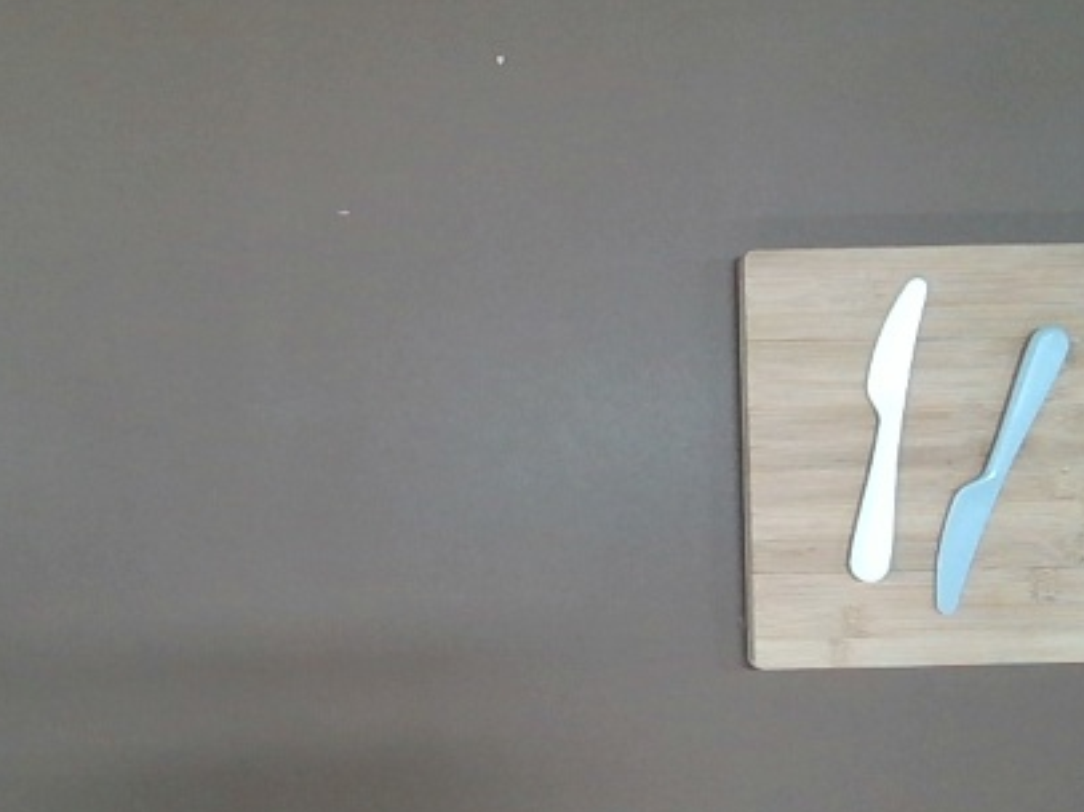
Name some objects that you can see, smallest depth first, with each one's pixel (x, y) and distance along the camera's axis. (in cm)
1. white knife: [890, 367], 58.1 cm
2. light blue knife: [973, 506], 58.3 cm

